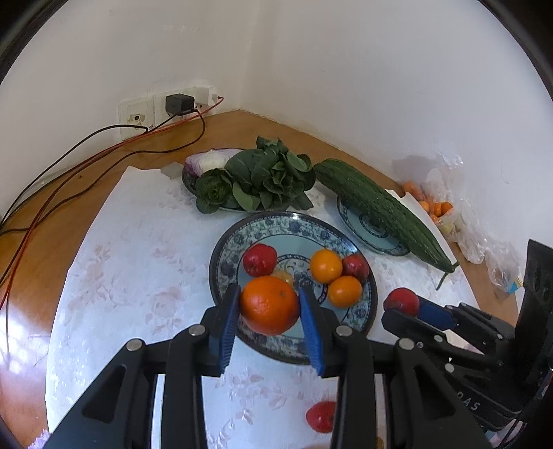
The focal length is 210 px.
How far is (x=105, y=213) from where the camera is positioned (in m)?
0.222

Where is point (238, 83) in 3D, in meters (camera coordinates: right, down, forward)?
(-0.095, -0.486, 0.544)

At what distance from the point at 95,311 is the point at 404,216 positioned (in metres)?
0.398

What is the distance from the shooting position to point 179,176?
29.8 cm

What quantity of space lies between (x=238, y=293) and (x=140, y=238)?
0.164m

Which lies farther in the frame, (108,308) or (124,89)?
(124,89)

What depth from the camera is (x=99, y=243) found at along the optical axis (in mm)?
190

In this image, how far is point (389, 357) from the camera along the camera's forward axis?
63mm

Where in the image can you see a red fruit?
[319,416]

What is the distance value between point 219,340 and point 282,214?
0.654ft

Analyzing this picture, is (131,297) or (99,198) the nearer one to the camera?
(131,297)

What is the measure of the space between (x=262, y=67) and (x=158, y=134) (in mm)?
380

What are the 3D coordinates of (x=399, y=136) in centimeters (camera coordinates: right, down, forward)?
(33.8, -25.4, 42.4)

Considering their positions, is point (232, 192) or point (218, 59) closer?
point (232, 192)

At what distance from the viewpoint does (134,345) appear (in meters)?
0.063

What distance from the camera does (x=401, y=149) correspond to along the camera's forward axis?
0.438 m

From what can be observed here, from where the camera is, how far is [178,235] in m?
0.225

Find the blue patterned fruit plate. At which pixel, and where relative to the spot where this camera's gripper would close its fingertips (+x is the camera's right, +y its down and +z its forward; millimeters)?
[290,225], offset (28, -48, 128)

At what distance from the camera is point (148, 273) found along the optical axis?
18.5 centimetres
